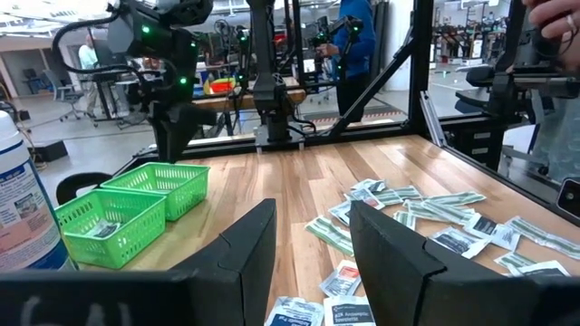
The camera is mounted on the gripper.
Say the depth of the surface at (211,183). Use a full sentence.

The surface at (211,183) sits 23.9 in from the camera.

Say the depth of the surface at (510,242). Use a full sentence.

The surface at (510,242) sits 13.9 in from the camera.

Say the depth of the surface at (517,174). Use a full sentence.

The surface at (517,174) sits 105.5 in from the camera.

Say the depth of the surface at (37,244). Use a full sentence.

The surface at (37,244) sits 11.6 in from the camera.

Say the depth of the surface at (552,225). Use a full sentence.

The surface at (552,225) sits 14.8 in from the camera.

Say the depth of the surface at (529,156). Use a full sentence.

The surface at (529,156) sits 104.4 in from the camera.

